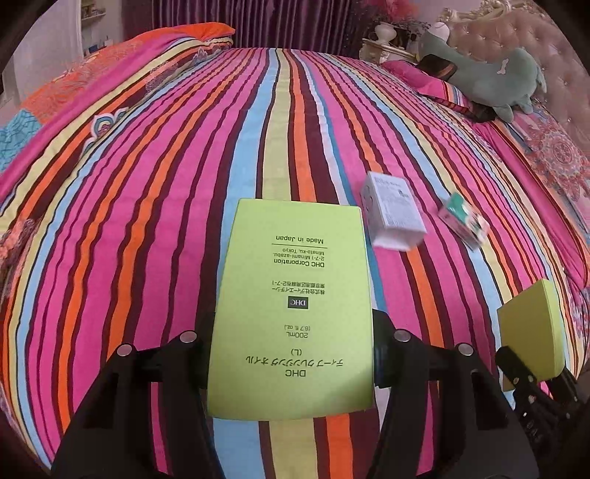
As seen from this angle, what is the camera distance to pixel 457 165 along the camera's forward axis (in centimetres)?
33.7

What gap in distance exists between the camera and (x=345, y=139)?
307 mm

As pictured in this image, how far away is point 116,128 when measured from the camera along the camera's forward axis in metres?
0.29

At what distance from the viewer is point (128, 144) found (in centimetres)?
26.4

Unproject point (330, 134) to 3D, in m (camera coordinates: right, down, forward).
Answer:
(0.052, -0.155, 0.308)

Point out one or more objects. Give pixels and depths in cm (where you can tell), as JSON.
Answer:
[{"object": "small teal-and-white packet", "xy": [464, 220], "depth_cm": 21.1}, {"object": "white carton", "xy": [396, 217], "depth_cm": 18.5}, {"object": "lime-green DHC box", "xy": [291, 287], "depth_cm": 7.5}, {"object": "orange pillow", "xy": [210, 31]}, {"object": "striped pillow", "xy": [442, 92], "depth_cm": 59.9}, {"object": "striped bedspread", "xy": [147, 206], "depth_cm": 20.1}]

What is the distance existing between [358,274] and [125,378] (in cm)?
9.0

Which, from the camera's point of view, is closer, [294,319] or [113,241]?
[294,319]

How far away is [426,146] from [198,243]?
408 mm

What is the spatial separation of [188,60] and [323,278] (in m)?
0.81

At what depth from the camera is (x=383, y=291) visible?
178 mm

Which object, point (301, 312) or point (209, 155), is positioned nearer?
point (301, 312)

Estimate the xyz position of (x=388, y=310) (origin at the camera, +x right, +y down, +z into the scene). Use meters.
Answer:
(0.076, 0.058, 0.168)

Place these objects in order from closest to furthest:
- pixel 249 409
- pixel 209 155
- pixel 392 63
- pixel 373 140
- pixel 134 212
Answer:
1. pixel 249 409
2. pixel 134 212
3. pixel 209 155
4. pixel 373 140
5. pixel 392 63

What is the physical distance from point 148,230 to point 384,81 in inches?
35.52

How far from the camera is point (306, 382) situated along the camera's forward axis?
61 mm

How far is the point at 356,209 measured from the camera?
95 millimetres

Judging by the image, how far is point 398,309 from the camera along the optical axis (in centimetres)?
17.0
